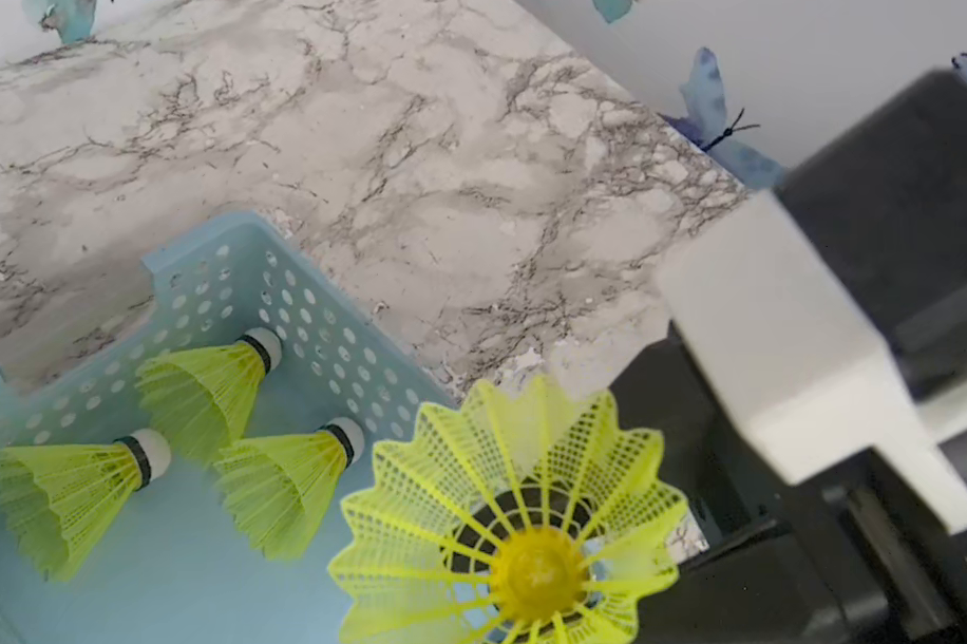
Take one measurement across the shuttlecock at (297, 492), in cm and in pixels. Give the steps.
True size ≈ 5.2 cm
Edges: (284, 435), (309, 544)
Size in pixels = √((309 − 284)² + (544 − 435)²) = 112 px
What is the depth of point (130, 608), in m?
0.35
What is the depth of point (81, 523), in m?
0.33
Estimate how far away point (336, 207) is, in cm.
50.3
